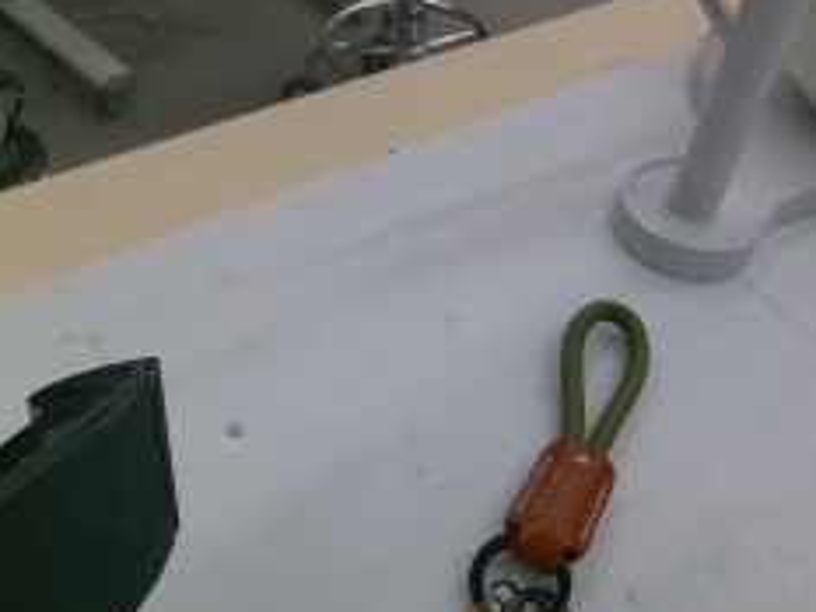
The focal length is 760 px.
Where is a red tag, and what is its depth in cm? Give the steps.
Position in the image: (558, 505)
Opposite edges: (524, 487), (596, 523)
Size in pixels = sqrt((596 - 524)^2 + (523 - 487)^2) = 80 px
Actual size ≈ 2.2 cm
Depth = focal length * actual size / size in pixels = 760 * 2.2 / 80 = 20.9 cm
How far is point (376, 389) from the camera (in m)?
0.248
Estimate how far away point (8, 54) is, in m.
1.431
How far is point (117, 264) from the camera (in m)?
0.273
